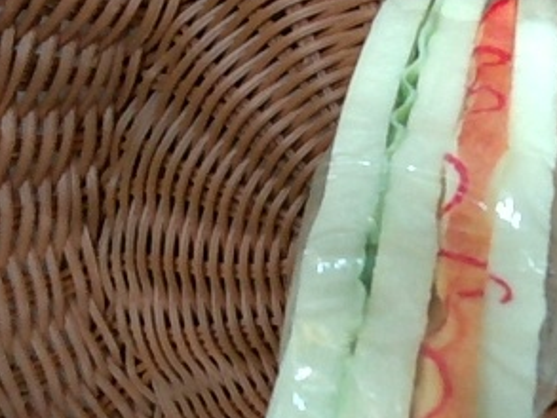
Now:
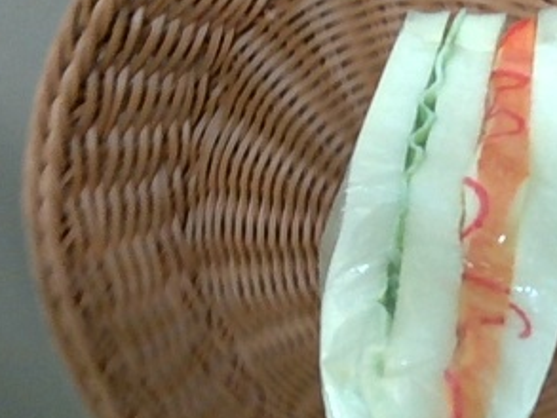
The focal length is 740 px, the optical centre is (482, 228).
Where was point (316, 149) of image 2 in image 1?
[278, 156]
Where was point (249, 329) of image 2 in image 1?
[174, 372]
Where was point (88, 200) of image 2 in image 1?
out of view
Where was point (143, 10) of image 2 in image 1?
out of view
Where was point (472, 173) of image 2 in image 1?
moved
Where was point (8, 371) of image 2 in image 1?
out of view
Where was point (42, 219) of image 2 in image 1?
out of view
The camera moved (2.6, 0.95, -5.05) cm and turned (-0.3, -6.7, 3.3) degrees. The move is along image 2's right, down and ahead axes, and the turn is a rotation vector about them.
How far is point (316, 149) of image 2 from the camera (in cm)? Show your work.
Match in image 1: (278, 156)
Lens distortion: small
Corrected for the turn = (278, 156) rotated by (0.3, 6.7, -3.3) degrees = (365, 163)
Shift in x = 365 − 316 = 49 px
Pixels from centre = 365 − 482 = -117 px
Depth = (focal length × move right − pixels from centre × move ahead) / shift = (740 × 2.6 − (-117) × (-5.05)) / 49 = (1924 − 590.85) / 49 = 1333.15 / 49 = 27.2 cm
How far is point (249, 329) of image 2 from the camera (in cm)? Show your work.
Match in image 1: (174, 372)
Lens distortion: small
Corrected for the turn = (174, 372) rotated by (0.3, 6.7, -3.3) degrees = (280, 377)
Shift in y = 377 − 329 = 48 px
Pixels from centre = 377 − 228 = 149 px
Depth = (focal length × move down − pixels from centre × move ahead) / shift = (740 × 0.95 − 149 × (-5.05)) / 48 = (703 − (-752.45)) / 48 = 1455.45 / 48 = 30.3 cm
